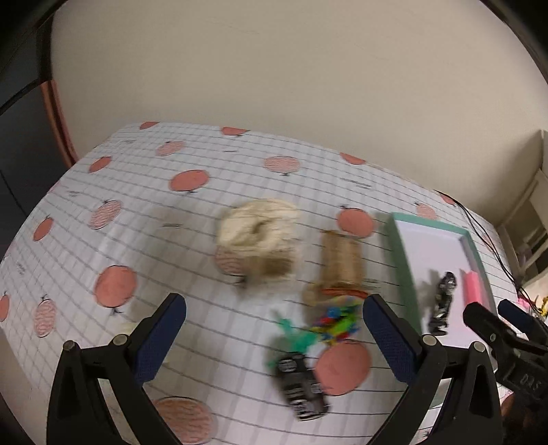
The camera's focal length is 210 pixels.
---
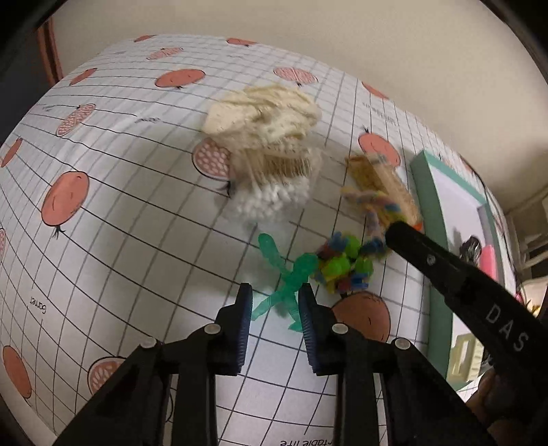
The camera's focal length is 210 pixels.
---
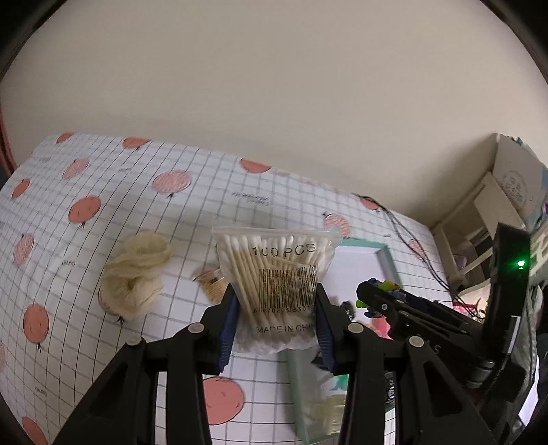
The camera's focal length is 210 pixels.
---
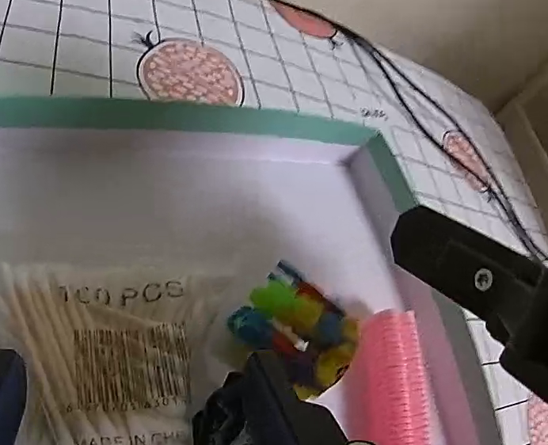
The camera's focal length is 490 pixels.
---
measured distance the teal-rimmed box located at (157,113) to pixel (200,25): 12.9 cm
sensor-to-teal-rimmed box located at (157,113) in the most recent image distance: 19.8 cm
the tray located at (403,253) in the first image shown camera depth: 25.8 cm
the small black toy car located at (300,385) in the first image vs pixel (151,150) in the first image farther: pixel (151,150) in the first image
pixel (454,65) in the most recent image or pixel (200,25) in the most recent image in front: pixel (200,25) in the most recent image
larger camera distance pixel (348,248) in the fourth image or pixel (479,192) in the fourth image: pixel (479,192) in the fourth image
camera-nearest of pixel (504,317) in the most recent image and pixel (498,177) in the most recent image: pixel (504,317) in the most recent image
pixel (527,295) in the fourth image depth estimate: 9.1 cm
